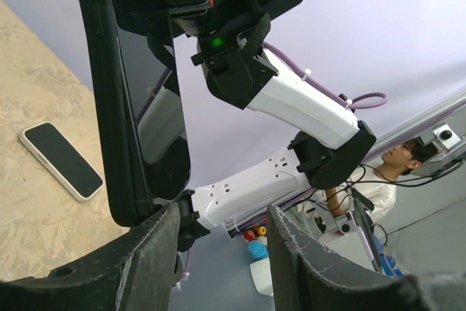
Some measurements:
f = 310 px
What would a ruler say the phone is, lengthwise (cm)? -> About 15.0 cm
